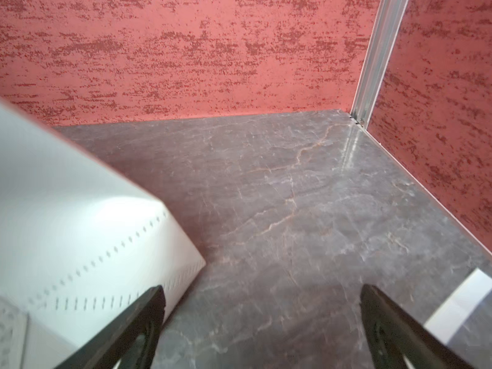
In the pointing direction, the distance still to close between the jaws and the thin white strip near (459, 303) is 5 centimetres.
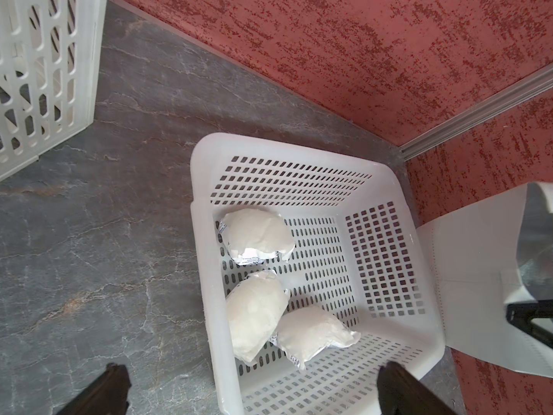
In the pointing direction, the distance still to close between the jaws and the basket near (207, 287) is 9 centimetres.
